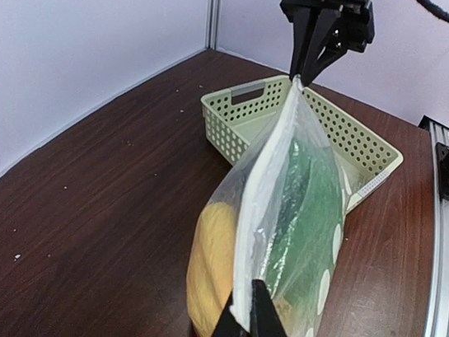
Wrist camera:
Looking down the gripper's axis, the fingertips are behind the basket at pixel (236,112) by 440mm.
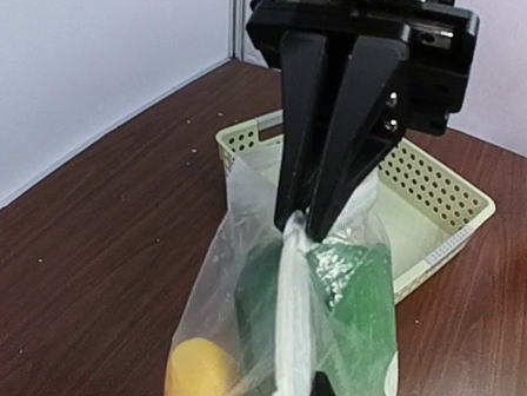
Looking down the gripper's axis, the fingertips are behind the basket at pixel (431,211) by 383mm.
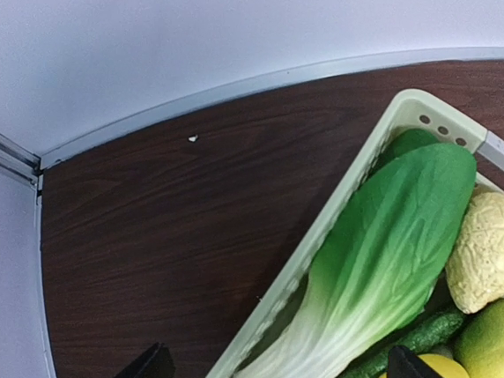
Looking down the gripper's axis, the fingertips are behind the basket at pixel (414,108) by 122mm.
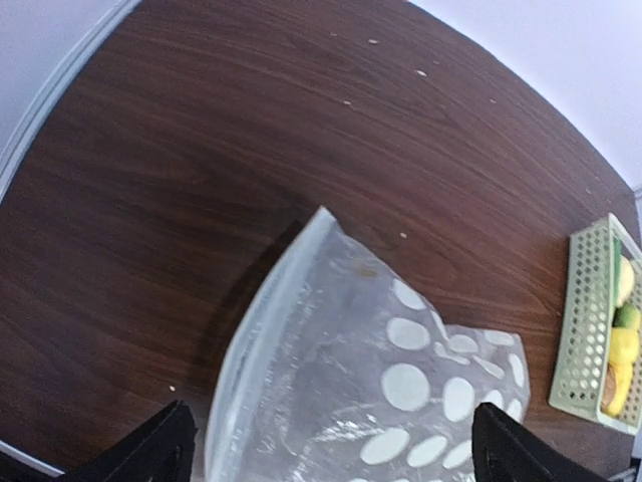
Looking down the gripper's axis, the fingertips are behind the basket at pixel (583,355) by 189mm.
